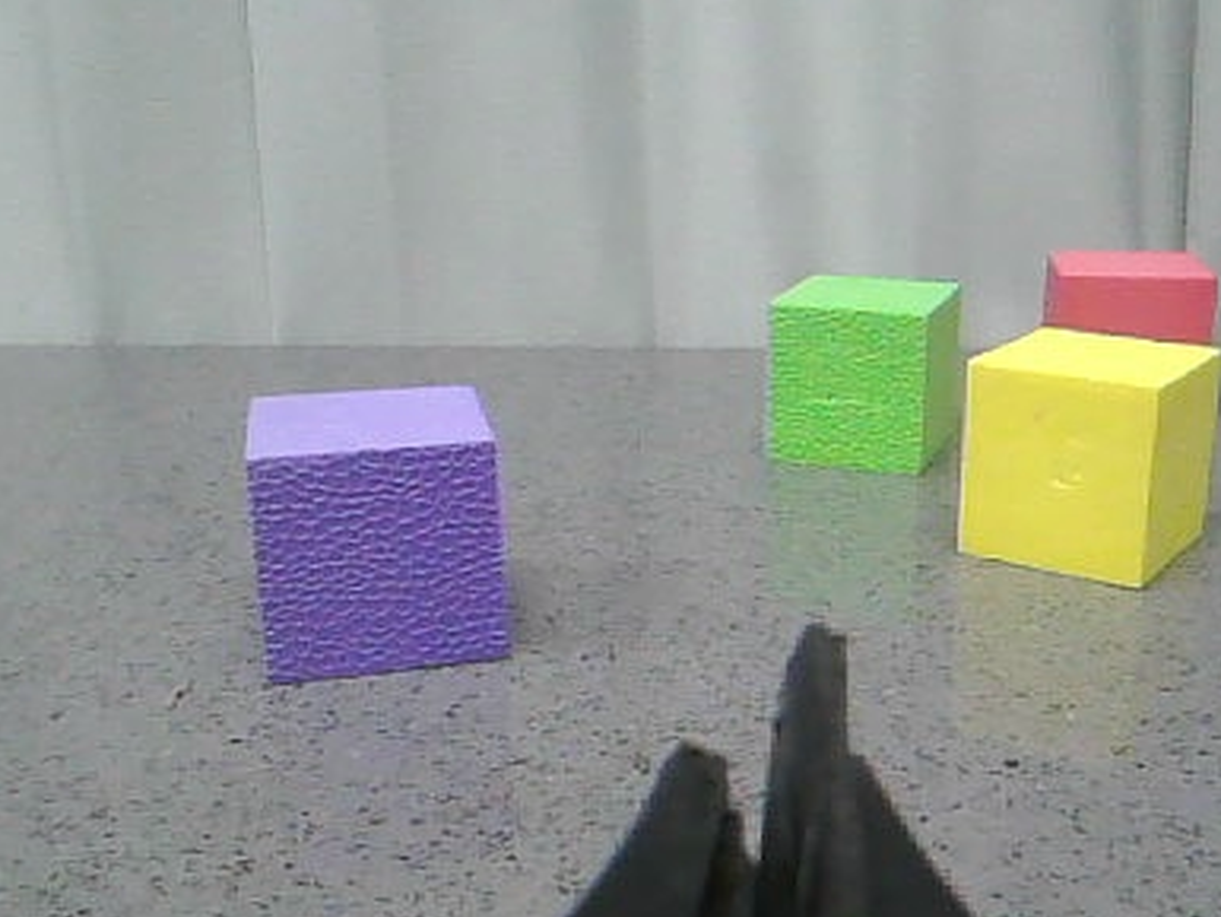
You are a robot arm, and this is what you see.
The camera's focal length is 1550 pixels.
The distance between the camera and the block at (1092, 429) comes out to 45 centimeters.
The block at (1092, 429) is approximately 8 centimeters in width.
